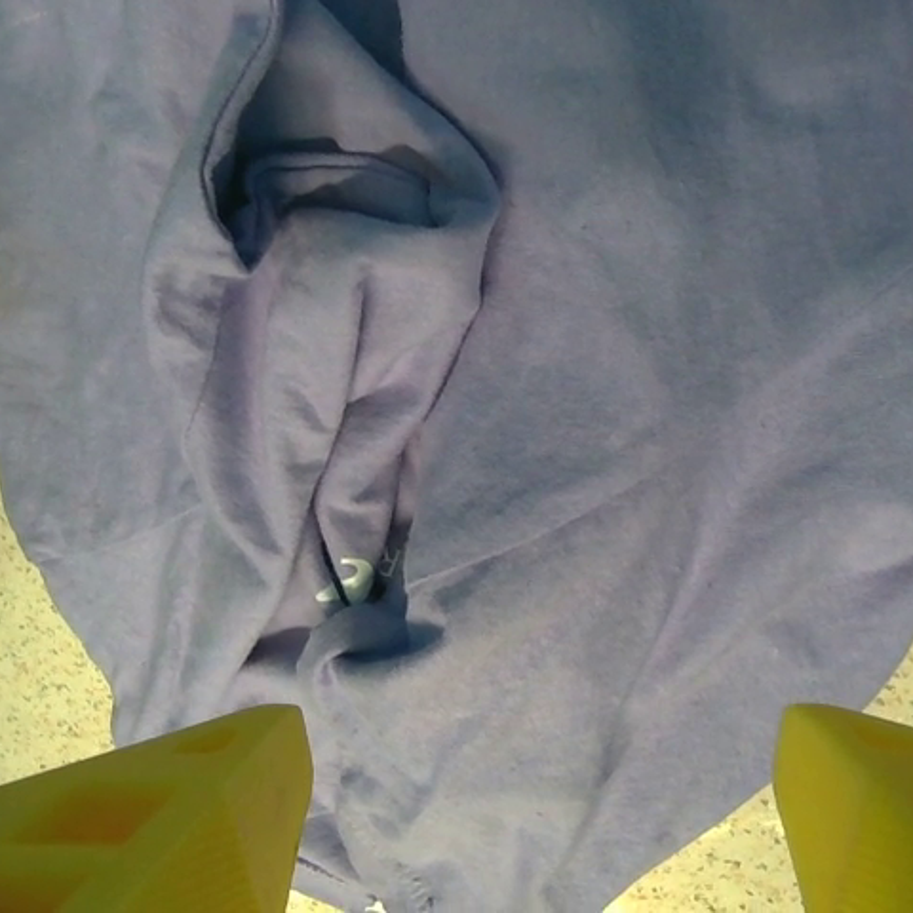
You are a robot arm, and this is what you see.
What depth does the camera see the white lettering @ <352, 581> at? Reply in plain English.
I'd say 22.0 cm.
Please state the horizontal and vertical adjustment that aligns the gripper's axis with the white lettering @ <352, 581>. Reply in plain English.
Move 5.4 cm left and 5.6 cm down.
